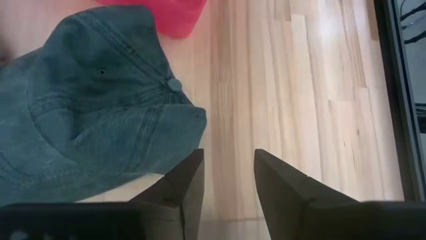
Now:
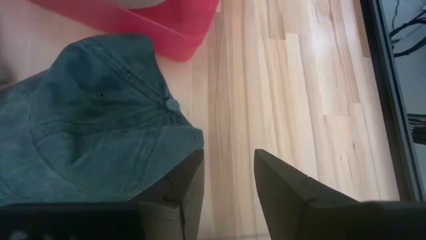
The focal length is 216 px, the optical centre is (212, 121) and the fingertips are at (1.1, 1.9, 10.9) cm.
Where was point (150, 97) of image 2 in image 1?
[151, 76]
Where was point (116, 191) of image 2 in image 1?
[118, 170]
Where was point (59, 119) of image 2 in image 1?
[58, 96]
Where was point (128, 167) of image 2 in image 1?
[130, 145]
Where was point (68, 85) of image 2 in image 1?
[65, 60]
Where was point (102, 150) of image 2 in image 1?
[103, 127]
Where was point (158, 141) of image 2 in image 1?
[159, 118]
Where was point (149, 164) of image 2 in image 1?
[151, 142]
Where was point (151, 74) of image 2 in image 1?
[152, 51]
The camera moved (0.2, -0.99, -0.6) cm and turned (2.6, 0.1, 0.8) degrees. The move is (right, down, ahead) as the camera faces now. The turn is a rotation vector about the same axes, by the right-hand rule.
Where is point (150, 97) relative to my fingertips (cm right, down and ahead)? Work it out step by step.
Same point in image 1: (151, 76)
Lens distortion: small
With the camera's turn undone = (151, 76) rotated by (-2.6, -0.1, -0.8) degrees = (151, 87)
Shift in y = 87 - 97 = -10 px
Pixels from centre = 87 - 121 = -34 px
Depth = (focal length * move down - pixels from centre * move ahead) / shift = (216 * (-0.99) - (-34) * (-0.6)) / (-10) = (-213.84 - 20.4) / (-10) = -234.24 / (-10) = 23.4 cm
Right of the camera = (x - centre x) * depth / focal length = (150 - 212) * 23.4 / 216 = -6.7 cm
Down from the camera = (y - centre y) * depth / focal length = (97 - 121) * 23.4 / 216 = -2.6 cm
Offset = (right, down, depth) - fingertips = (-6.7, -2.6, 23.4) - (1.1, 1.9, 10.9) = (-7.8, -4.5, 12.5) cm
Between the fingers? no
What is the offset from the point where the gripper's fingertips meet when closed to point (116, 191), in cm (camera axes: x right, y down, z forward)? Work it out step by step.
Same point in image 1: (118, 170)
Lens distortion: small
With the camera's turn undone = (118, 170) rotated by (-2.6, -0.1, -0.8) degrees = (117, 182)
Shift in y = 182 - 191 = -9 px, too small to triangulate
Estimated depth ≈ 18.9 cm
Right of the camera = (x - centre x) * depth / focal length = (116 - 212) * 18.9 / 216 = -8.4 cm
Down from the camera = (y - centre y) * depth / focal length = (191 - 121) * 18.9 / 216 = 6.1 cm
Offset = (right, down, depth) - fingertips = (-8.4, 6.1, 18.9) - (1.1, 1.9, 10.9) = (-9.5, 4.2, 8.0) cm
Between the fingers? no
